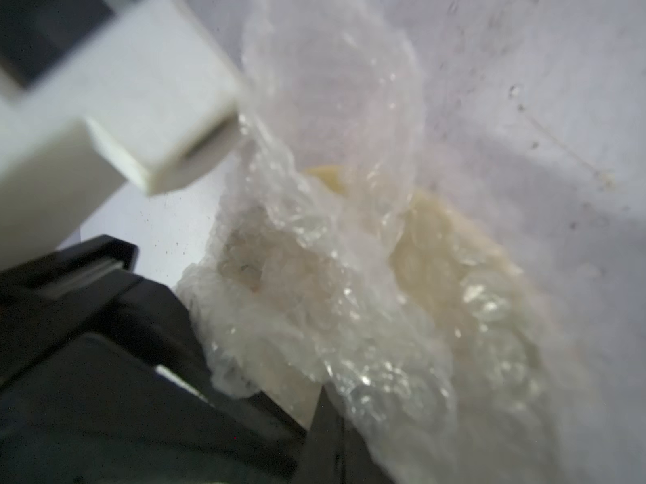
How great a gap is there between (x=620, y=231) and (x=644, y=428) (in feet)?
0.135

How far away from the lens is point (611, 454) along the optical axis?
60 mm

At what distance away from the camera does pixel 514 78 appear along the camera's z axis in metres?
0.067

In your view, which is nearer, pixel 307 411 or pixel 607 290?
pixel 607 290

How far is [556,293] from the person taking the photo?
6.5 cm

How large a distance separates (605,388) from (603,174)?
0.047 metres

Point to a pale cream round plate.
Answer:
(431, 235)

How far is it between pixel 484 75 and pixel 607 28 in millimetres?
24

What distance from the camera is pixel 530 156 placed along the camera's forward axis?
0.066 meters

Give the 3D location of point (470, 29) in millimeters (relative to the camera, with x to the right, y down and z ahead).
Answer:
(42, -56, 73)

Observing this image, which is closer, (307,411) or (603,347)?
(603,347)

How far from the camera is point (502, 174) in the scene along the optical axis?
7.0 centimetres

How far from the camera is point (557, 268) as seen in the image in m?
0.064

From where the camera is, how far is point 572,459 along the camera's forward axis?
65 mm

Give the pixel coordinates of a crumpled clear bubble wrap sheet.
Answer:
(313, 260)

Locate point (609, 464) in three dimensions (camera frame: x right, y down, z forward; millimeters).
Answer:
(68, 49, 60)

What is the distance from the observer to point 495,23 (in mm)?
69
